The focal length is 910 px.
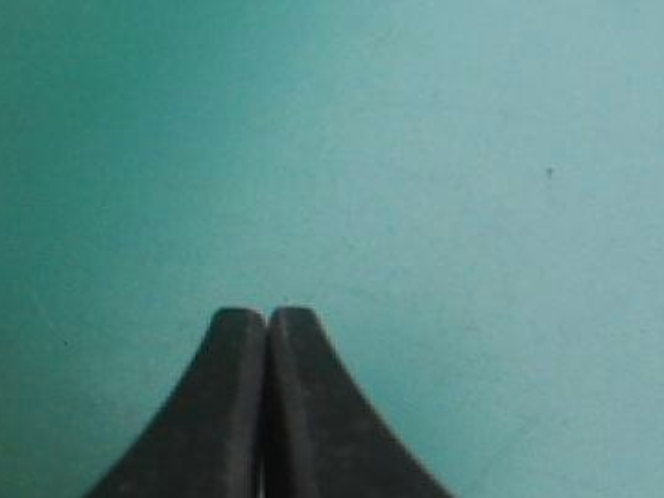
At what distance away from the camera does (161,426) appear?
90 mm

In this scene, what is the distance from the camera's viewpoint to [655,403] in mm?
340

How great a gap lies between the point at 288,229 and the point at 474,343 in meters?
0.080

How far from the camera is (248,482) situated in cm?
8.3

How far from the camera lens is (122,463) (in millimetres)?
83

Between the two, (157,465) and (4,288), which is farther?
(4,288)

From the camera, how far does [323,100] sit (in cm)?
36.2

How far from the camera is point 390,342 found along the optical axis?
0.347 meters

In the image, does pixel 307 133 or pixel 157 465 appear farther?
pixel 307 133

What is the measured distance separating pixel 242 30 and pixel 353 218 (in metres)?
0.091

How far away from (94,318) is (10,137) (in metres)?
0.083

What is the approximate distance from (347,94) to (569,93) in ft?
0.280

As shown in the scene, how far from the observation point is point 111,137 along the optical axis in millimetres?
361

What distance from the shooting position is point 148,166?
1.176 ft

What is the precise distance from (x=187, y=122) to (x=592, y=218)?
6.29 inches

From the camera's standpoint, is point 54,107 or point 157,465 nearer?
point 157,465

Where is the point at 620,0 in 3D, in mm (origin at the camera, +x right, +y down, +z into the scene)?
(114, -99, 365)

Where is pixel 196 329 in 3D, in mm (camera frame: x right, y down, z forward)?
(-52, 30, 350)

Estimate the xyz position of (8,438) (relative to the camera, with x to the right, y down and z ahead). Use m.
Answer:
(-0.121, 0.070, 0.345)

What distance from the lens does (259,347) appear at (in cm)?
10.6
